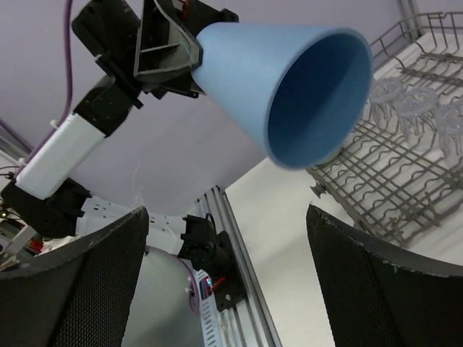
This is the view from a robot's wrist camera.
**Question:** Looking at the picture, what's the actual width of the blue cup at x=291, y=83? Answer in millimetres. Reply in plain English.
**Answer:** Probably around 116 millimetres.

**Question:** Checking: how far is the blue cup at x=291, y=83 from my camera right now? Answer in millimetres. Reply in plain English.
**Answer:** Roughly 227 millimetres.

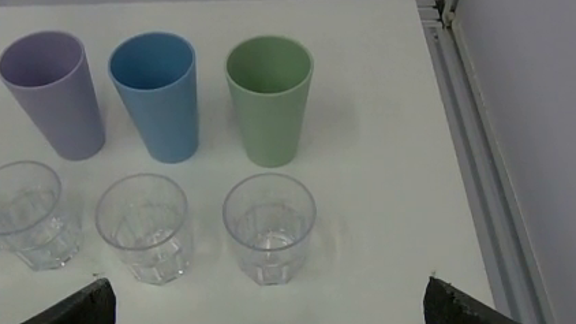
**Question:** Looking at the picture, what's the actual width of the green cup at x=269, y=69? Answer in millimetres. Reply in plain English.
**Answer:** Probably around 73 millimetres.

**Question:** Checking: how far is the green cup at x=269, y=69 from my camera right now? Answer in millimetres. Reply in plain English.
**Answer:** Roughly 567 millimetres.

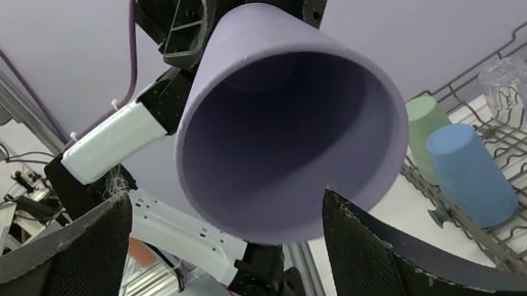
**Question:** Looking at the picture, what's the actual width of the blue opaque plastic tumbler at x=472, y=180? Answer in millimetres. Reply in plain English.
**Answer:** Probably around 73 millimetres.

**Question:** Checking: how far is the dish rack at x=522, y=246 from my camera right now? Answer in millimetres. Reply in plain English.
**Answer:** Roughly 488 millimetres.

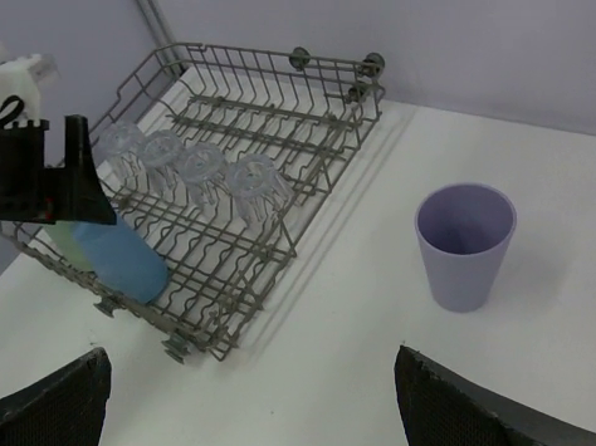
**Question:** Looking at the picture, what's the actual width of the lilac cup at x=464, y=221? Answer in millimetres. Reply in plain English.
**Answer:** Probably around 81 millimetres.

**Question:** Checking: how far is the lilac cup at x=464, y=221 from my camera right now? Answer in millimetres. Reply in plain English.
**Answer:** Roughly 502 millimetres.

